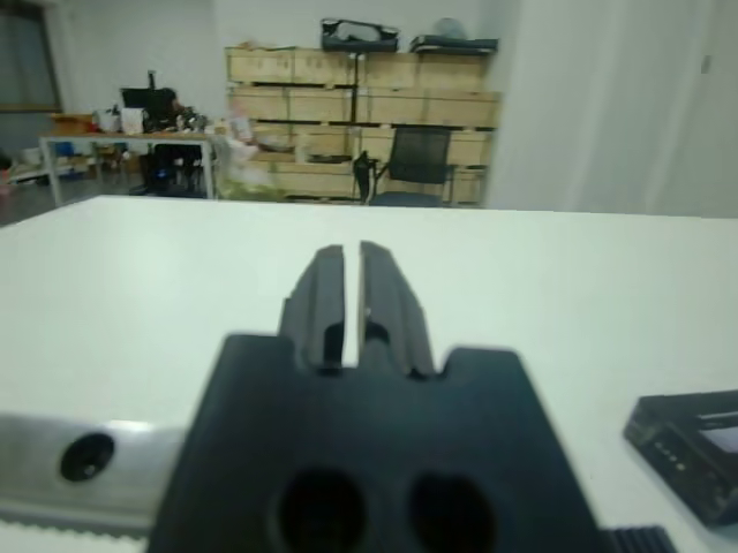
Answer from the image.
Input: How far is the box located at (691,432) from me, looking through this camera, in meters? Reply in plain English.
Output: That's 0.16 metres.
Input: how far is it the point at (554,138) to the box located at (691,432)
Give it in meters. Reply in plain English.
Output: The distance is about 2.68 metres.
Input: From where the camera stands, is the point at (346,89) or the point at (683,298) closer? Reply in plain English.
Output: The point at (683,298).
